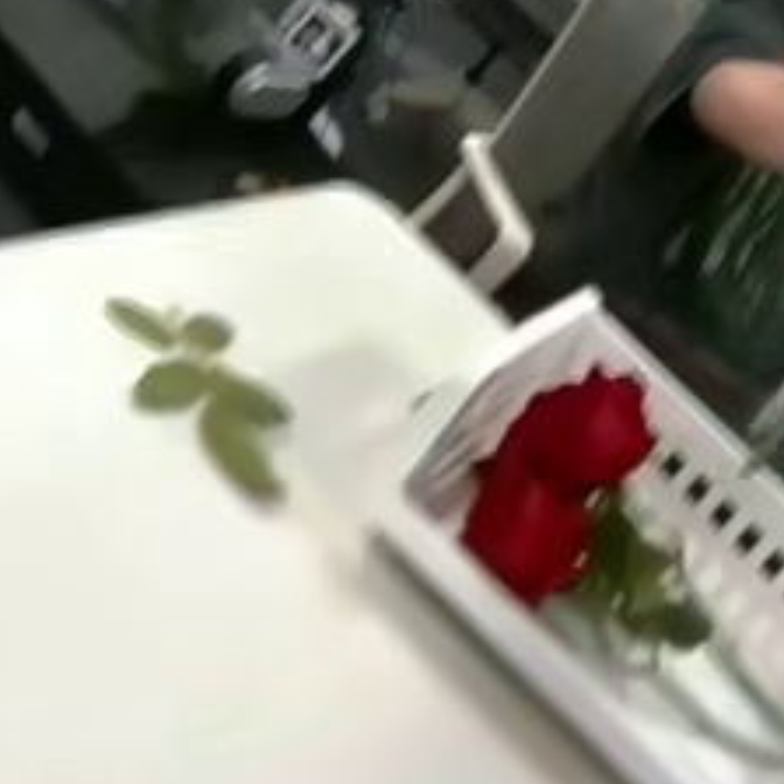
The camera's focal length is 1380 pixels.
Prompt: Does the red rose near (519, 530) measure less than 10 cm from side to side? Yes or no?
Response: yes

Prompt: How far back from the lens is the red rose near (519, 530) in cm? A rough figure will do. Number only.
Response: 77

